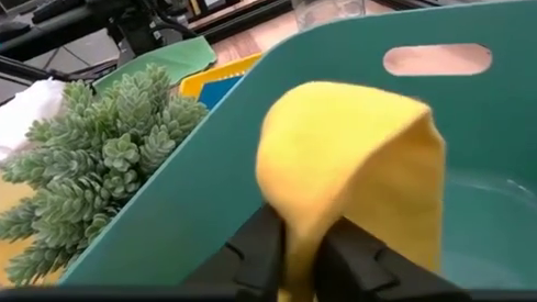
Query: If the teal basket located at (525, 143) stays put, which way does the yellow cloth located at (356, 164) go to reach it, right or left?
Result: Right.
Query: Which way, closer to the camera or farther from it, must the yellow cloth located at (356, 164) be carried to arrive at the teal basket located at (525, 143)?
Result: Farther.
